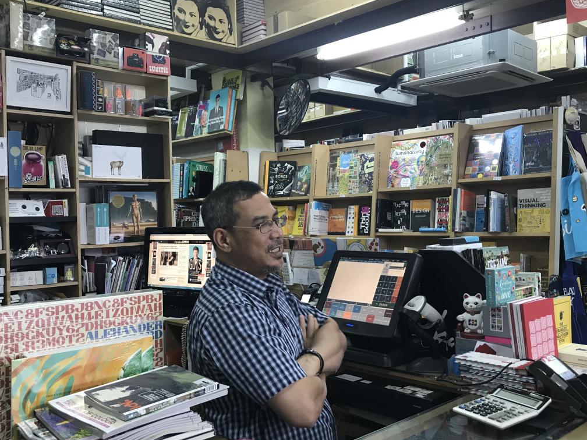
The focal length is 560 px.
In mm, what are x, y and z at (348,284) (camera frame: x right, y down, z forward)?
(228, 267, 2313)

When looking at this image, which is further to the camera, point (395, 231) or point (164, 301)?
point (395, 231)

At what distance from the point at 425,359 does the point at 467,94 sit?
4.27m

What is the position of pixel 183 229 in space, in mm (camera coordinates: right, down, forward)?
(-611, 50, 3060)

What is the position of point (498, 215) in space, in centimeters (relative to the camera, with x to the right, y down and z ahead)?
(143, -3, 392)

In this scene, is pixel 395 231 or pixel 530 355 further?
pixel 395 231

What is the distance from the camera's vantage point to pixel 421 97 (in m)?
6.80

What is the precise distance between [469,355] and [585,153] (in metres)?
2.55

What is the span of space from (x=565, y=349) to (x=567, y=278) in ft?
6.11

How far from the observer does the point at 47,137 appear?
4.17m

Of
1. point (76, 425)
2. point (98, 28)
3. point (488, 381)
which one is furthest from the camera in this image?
point (98, 28)

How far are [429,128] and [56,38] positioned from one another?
2.95m

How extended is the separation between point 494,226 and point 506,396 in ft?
8.14

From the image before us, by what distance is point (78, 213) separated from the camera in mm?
3956

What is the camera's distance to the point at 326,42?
4.41 m

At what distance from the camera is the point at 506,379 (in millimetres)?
1727

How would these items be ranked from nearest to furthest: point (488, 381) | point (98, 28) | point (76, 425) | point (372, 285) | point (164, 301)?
point (76, 425) → point (488, 381) → point (372, 285) → point (164, 301) → point (98, 28)

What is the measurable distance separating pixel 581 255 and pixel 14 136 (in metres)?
3.75

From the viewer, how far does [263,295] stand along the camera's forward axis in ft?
5.64

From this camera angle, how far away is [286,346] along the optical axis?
1627mm

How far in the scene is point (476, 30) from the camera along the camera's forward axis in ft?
13.7

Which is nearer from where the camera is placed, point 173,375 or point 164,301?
point 173,375

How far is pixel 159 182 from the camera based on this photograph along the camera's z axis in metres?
4.51
